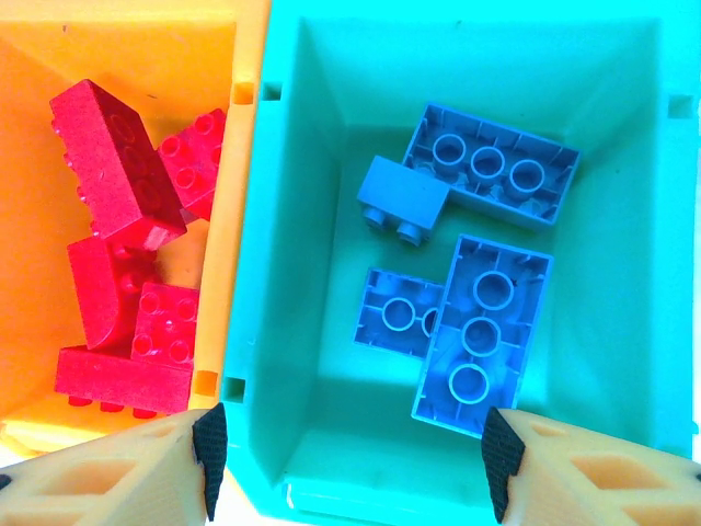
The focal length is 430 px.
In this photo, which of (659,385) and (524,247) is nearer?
(659,385)

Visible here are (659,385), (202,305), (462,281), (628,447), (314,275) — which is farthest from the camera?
(314,275)

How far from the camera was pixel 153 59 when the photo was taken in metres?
0.16

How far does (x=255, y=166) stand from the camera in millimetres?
128

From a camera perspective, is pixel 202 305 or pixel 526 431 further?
pixel 202 305

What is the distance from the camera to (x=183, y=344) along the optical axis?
0.543 ft

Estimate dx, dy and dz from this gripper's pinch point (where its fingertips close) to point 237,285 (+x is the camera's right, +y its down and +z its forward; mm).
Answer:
(-33, -30, 31)

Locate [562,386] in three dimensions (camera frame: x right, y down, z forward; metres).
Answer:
(0.081, 0.045, 0.164)

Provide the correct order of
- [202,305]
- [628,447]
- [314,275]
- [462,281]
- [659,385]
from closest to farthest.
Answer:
[628,447]
[659,385]
[202,305]
[462,281]
[314,275]

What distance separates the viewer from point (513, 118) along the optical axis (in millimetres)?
178

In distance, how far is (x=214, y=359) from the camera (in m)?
0.12

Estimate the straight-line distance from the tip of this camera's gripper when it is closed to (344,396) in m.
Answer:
0.10

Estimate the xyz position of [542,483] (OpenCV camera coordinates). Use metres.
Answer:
(0.030, 0.034, 0.066)

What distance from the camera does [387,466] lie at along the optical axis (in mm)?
166

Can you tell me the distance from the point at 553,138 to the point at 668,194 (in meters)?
0.08

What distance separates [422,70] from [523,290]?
0.09m

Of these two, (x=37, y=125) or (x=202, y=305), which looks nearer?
(x=202, y=305)

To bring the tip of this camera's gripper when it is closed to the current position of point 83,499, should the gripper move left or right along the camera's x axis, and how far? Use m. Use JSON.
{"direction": "left", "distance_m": 0.037}

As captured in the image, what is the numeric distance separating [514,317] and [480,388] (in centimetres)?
2.7

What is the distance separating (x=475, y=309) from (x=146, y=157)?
147 millimetres

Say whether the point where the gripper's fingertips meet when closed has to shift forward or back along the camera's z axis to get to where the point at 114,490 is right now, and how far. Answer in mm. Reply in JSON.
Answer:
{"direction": "back", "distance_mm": 34}

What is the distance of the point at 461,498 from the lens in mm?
148

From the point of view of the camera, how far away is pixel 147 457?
2.70 inches

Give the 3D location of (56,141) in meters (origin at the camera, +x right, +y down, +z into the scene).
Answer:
(-0.127, -0.054, 0.184)

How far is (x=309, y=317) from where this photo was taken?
17.3cm

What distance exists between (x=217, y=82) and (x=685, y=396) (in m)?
0.19

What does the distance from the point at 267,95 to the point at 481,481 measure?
0.15m
